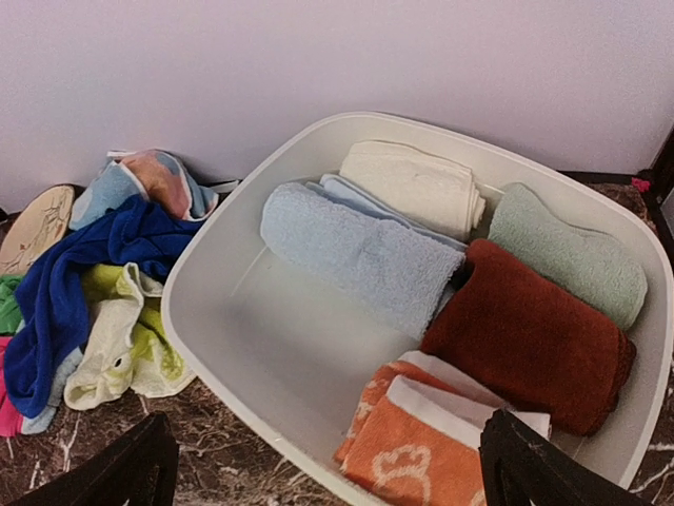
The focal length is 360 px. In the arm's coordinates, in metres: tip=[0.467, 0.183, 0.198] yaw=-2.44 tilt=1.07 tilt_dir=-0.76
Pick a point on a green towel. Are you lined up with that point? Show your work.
Green towel: pixel (588, 263)
Where the gripper would land if it went straight down: (363, 455)
Gap right in the picture ≈ 0.178 m
Gap up in the picture ≈ 0.113 m
Picture right, in the arm's axes = (cos(yaw), sin(yaw)) = (cos(-2.44), sin(-2.44)) = (-0.764, -0.645)
Picture up, in the arm's axes = (-sin(yaw), cos(yaw)) = (0.645, -0.764)
Move = gap right × picture right + gap up × picture up = 0.178 × (-0.764, -0.645) + 0.113 × (0.645, -0.764) = (-0.063, -0.201) m
Target = tip + move = (0.467, 0.183) + (-0.063, -0.201) = (0.404, -0.018) m
Distance to move = √((-0.063)² + (-0.201)²) = 0.211 m
Lined up (within 0.02 m)? 0.211 ≥ 0.02, so no
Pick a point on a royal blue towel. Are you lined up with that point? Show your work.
Royal blue towel: pixel (139, 234)
Where the gripper would land if it went straight down: (363, 455)
Gap right in the picture ≈ -0.232 m
Gap up in the picture ≈ 0.208 m
Picture right, in the arm's axes = (cos(yaw), sin(yaw)) = (cos(-2.44), sin(-2.44)) = (-0.764, -0.645)
Picture up, in the arm's axes = (-sin(yaw), cos(yaw)) = (0.645, -0.764)
Move = gap right × picture right + gap up × picture up = -0.232 × (-0.764, -0.645) + 0.208 × (0.645, -0.764) = (0.311, -0.009) m
Target = tip + move = (0.467, 0.183) + (0.311, -0.009) = (0.778, 0.174) m
Distance to move = √(0.311² + (-0.009)²) = 0.311 m
Lined up (within 0.02 m)? 0.311 ≥ 0.02, so no
